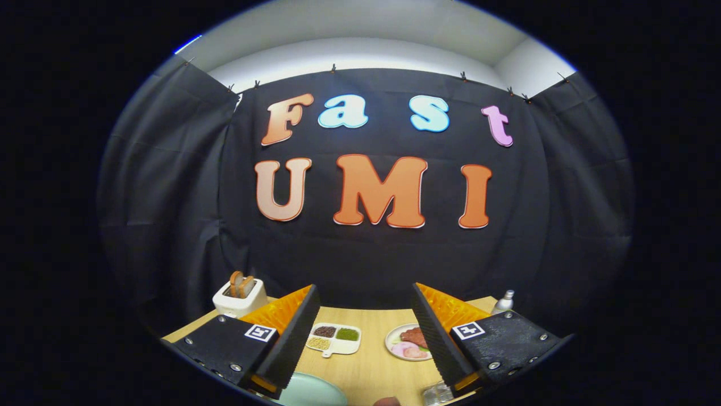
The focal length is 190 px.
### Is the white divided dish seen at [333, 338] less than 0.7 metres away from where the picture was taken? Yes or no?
Yes.

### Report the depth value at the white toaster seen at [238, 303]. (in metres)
Roughly 0.348 metres.

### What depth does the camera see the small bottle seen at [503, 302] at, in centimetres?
Roughly 34.8 centimetres.

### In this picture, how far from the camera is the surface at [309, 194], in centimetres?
Roughly 78.0 centimetres.

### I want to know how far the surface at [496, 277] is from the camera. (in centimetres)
Roughly 67.6 centimetres.

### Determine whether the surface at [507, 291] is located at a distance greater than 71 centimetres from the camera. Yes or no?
No.

